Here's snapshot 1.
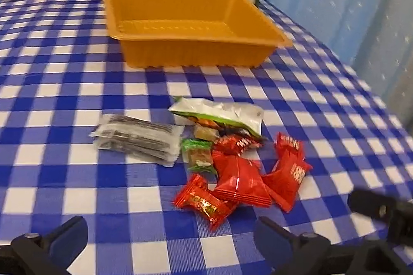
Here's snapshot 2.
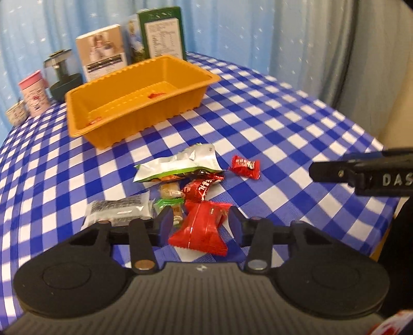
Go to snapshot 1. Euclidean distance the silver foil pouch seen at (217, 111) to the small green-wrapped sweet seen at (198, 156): 6.4 centimetres
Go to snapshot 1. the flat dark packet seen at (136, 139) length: 8.6 centimetres
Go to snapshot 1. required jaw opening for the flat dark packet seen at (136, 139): 3.6 centimetres
